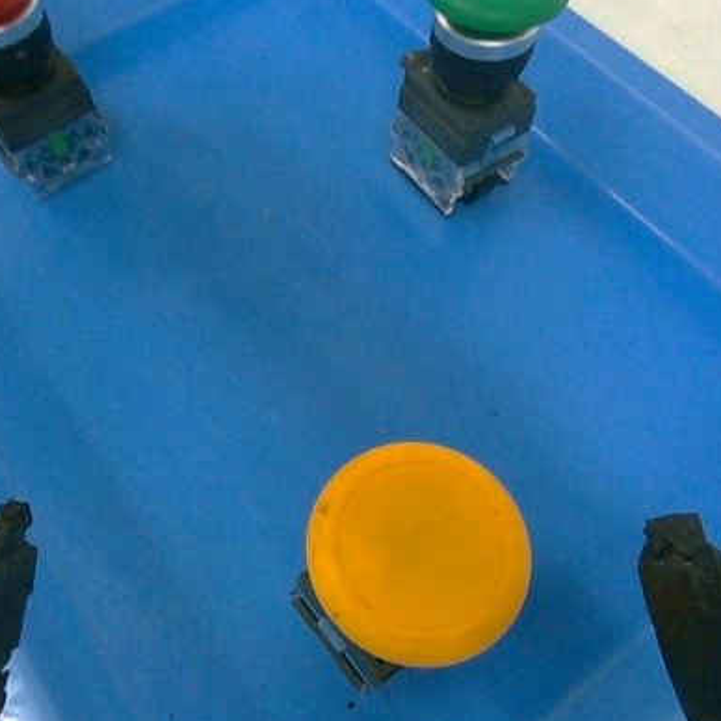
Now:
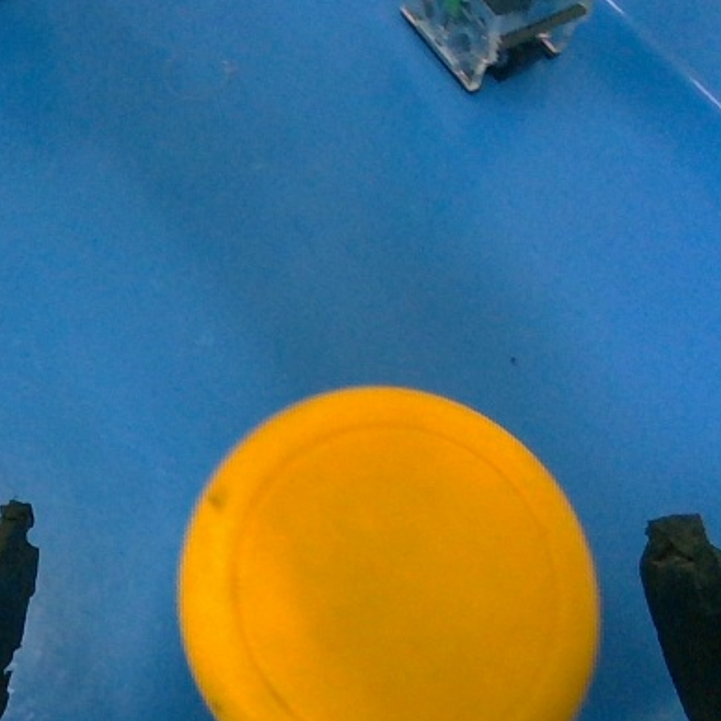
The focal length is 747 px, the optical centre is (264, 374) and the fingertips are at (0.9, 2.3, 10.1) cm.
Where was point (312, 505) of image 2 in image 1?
[374, 507]
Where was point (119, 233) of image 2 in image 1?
[201, 341]
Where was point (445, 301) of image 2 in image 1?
[442, 373]
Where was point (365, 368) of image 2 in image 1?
[389, 428]
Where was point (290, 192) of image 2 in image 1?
[322, 301]
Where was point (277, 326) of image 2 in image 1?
[323, 401]
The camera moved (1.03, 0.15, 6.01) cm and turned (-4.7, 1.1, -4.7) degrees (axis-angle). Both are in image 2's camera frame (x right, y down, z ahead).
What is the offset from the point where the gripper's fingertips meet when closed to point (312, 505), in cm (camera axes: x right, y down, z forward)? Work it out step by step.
In image 1: (374, 507)
Lens distortion: small
Without the rotation = (374, 507) rotated by (4.7, -1.1, 4.7) degrees = (350, 452)
Shift in y = 452 - 505 = -53 px
Pixels from centre = 452 - 374 = 78 px
Depth = (focal length × move down - pixels from centre × move ahead) / shift = (747 × 0.15 - 78 × 6.01) / (-53) = (112.05 - 468.78) / (-53) = -356.73 / (-53) = 6.7 cm
Right of the camera = (x - centre x) × depth / focal length = (312 - 264) × 6.7 / 747 = 0.4 cm
Down from the camera = (y - centre y) × depth / focal length = (505 - 374) × 6.7 / 747 = 1.2 cm
Offset = (right, down, depth) - fingertips = (0.4, 1.2, 6.7) - (0.9, 2.3, 10.1) = (-0.5, -1.1, -3.4) cm
Between the fingers? no
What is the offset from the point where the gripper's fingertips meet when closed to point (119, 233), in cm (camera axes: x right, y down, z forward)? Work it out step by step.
In image 1: (201, 341)
Lens distortion: small
Without the rotation = (201, 341) rotated by (4.7, -1.1, 4.7) degrees = (191, 273)
Shift in x = 191 - 119 = 72 px
Pixels from centre = 191 - 264 = -73 px
Depth = (focal length × move right - pixels from centre × move ahead) / shift = (747 × 1.03 - (-73) × 6.01) / 72 = (769.41 - (-438.73)) / 72 = 1208.14 / 72 = 16.8 cm
Right of the camera = (x - centre x) × depth / focal length = (119 - 264) × 16.8 / 747 = -3.3 cm
Down from the camera = (y - centre y) × depth / focal length = (233 - 374) × 16.8 / 747 = -3.2 cm
Offset = (right, down, depth) - fingertips = (-3.3, -3.2, 16.8) - (0.9, 2.3, 10.1) = (-4.2, -5.5, 6.7) cm
Between the fingers? no
